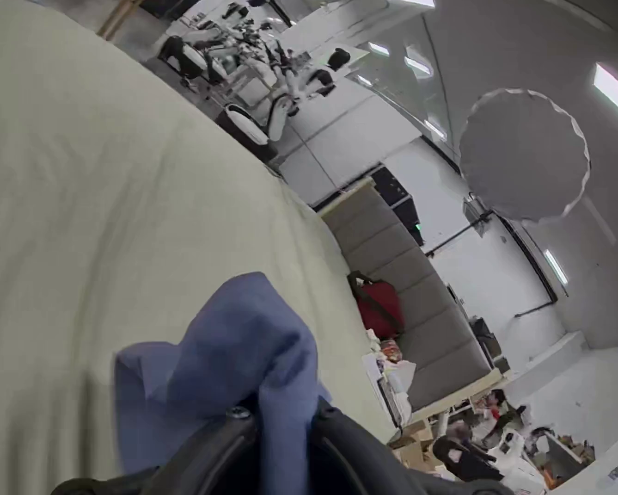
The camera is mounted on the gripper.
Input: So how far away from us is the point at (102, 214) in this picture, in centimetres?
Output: 24.6
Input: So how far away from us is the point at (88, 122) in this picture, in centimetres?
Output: 29.5
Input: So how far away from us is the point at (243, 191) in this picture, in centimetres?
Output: 71.1
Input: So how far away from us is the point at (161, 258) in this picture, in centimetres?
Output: 29.7
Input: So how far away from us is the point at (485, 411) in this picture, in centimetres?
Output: 242.3
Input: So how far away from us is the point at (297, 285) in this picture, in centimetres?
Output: 63.4
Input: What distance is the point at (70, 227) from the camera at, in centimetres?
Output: 19.7
